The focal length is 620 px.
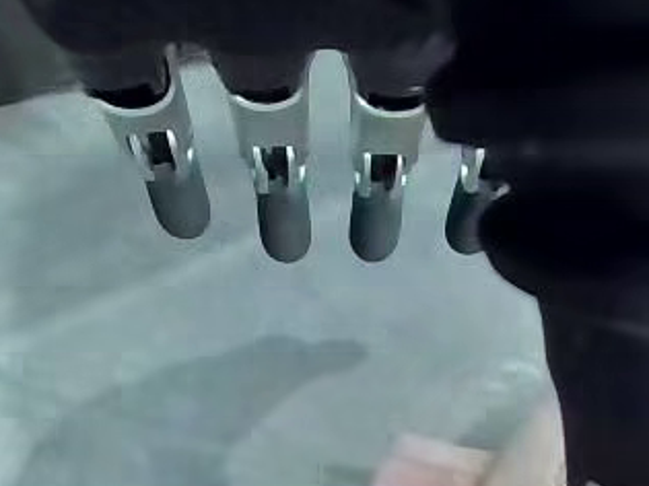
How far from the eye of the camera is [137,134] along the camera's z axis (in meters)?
0.153

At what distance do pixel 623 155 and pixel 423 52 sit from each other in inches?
0.98

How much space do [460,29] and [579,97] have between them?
0.014 metres

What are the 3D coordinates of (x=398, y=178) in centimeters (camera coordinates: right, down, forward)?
(2.0, -1.6, 16.5)

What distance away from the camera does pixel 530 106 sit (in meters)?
0.053

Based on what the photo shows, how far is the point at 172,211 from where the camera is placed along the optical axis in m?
0.183

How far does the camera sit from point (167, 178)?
17.1 cm

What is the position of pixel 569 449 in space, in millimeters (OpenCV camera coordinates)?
(28, 24, 67)

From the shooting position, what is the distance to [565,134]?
0.052 meters

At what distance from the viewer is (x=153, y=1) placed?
80 mm

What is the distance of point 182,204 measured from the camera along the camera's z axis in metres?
0.181

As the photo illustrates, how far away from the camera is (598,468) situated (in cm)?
6.1

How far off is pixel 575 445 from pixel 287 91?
104 mm

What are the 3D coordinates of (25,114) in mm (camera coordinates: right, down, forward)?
(-139, -58, 328)

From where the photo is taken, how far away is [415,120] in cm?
14.1

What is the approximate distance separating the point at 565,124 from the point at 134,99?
109 mm
